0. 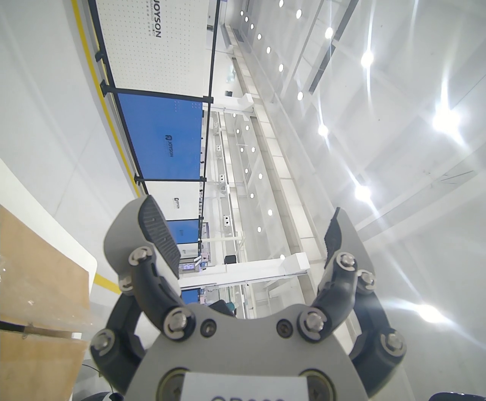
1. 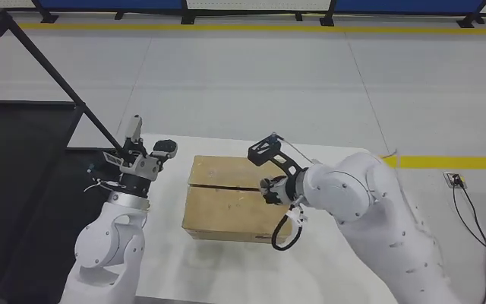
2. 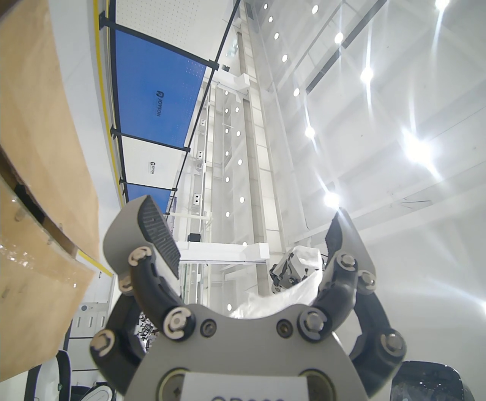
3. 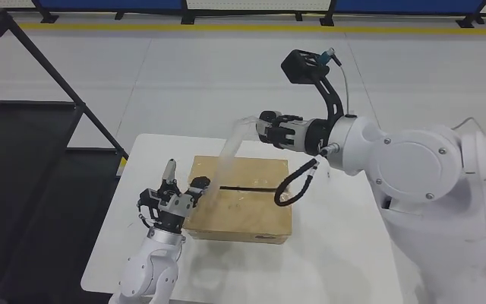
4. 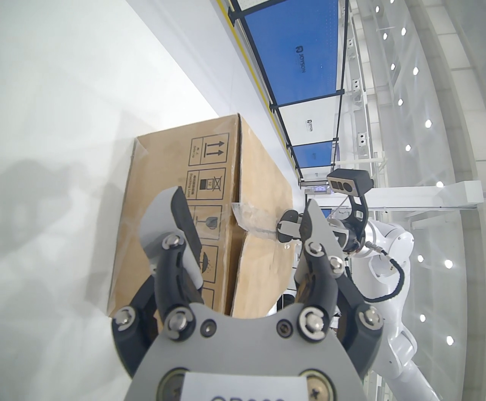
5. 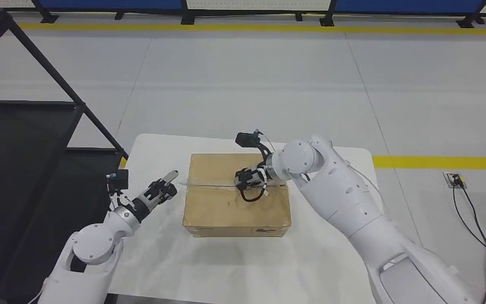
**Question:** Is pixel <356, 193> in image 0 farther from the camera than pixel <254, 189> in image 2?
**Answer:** no

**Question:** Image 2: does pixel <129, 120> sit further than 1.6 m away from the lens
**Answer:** yes

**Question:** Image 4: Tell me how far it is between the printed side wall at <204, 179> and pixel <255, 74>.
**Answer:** about 2.68 m

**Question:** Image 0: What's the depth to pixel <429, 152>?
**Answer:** about 3.60 m

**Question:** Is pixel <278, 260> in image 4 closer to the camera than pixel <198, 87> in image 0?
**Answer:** yes

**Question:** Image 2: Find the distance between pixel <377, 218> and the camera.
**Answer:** about 4.56 m

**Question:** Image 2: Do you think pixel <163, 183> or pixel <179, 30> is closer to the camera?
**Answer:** pixel <179, 30>

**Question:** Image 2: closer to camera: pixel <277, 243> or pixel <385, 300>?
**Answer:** pixel <385, 300>

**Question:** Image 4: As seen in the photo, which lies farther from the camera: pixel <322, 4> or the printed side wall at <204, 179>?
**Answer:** pixel <322, 4>

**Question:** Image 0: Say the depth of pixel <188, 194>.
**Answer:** about 3.40 m

